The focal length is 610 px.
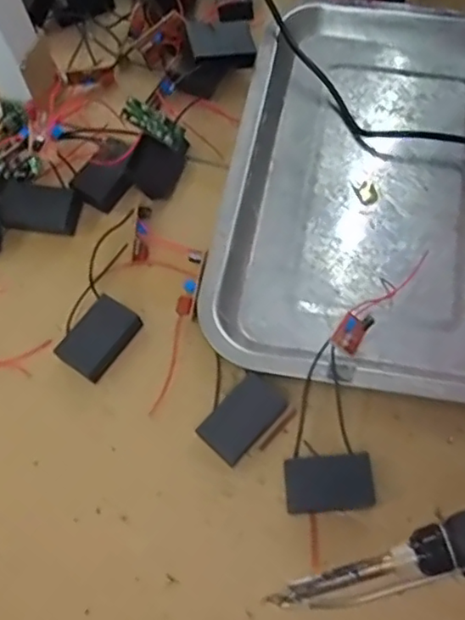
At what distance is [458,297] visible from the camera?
0.38 meters

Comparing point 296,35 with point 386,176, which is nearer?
point 386,176

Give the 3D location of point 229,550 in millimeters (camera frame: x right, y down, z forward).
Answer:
(-1, 133, 336)

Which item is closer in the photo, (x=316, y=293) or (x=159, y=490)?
(x=159, y=490)

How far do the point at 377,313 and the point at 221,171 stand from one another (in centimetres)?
14.8

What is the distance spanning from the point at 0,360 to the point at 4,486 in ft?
0.26

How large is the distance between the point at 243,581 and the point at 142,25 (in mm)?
389

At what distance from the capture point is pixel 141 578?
0.33 m

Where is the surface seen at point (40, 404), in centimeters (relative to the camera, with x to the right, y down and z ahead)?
(-11.6, 5.8, 38.0)

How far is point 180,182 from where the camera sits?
17.15 inches

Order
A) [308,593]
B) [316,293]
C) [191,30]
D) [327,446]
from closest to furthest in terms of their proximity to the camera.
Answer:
[308,593]
[327,446]
[316,293]
[191,30]

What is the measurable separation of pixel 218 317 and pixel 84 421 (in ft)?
0.34

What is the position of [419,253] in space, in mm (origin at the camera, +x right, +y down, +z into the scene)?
(124, -38, 396)

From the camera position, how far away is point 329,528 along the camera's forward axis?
1.104 feet

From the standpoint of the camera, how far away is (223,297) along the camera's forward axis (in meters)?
0.38

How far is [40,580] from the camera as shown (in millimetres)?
337

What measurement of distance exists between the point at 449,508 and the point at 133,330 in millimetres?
214

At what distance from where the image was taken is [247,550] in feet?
1.10

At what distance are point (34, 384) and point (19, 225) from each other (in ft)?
0.37

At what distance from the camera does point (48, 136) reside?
38.4 centimetres

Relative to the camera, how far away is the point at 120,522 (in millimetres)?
346

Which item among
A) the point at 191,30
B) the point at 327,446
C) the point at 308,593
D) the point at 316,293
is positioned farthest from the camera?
the point at 191,30

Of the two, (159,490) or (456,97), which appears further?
(456,97)
